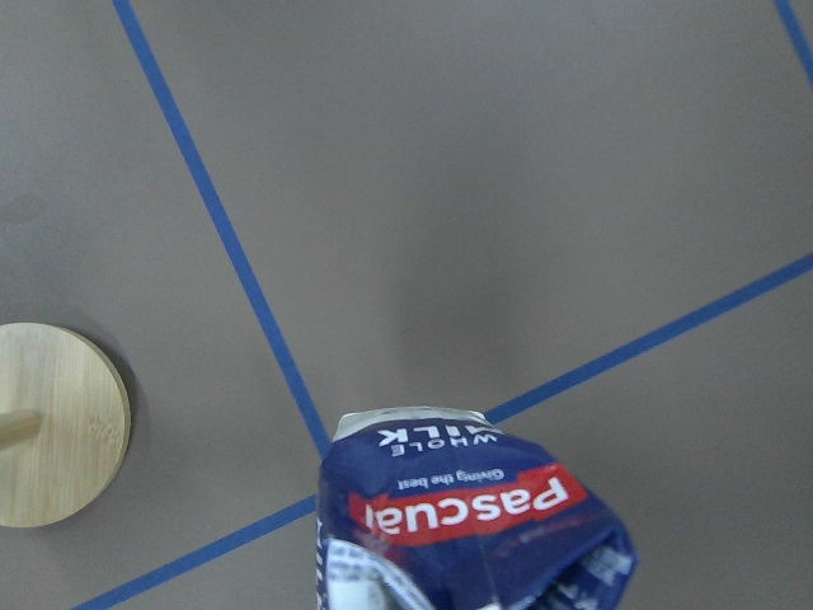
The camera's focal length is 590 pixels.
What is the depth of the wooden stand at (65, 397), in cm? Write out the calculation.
Physical size ≈ 12.0 cm
Endpoints: (65, 329), (65, 517)
Apparent size = 517 - 329 = 188 px
Distance = focal length · physical size / apparent size = 590 · 12.0 / 188 = 37.7 cm
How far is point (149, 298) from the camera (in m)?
0.390
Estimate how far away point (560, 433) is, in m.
0.398
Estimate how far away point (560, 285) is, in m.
0.399
